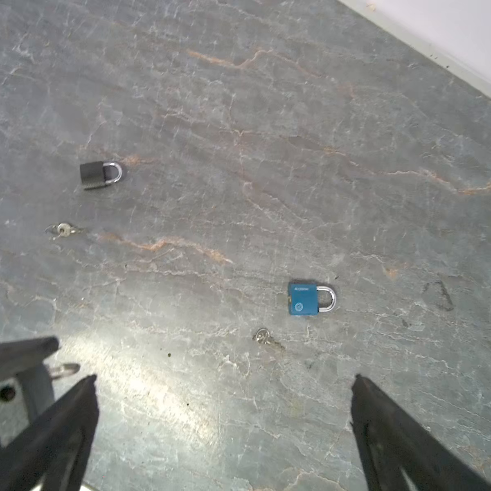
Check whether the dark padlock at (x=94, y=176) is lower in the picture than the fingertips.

no

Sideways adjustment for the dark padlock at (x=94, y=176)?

161 millimetres left

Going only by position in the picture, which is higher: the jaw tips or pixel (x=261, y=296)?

pixel (x=261, y=296)

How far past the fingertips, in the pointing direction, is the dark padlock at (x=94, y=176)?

288 millimetres

